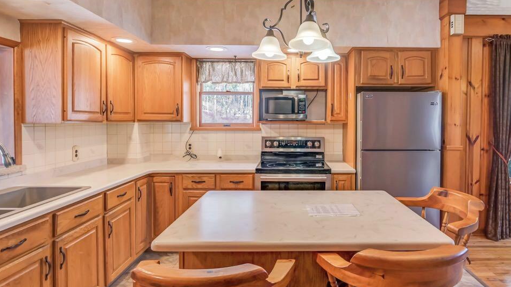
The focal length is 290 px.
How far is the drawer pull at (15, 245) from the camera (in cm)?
145.8
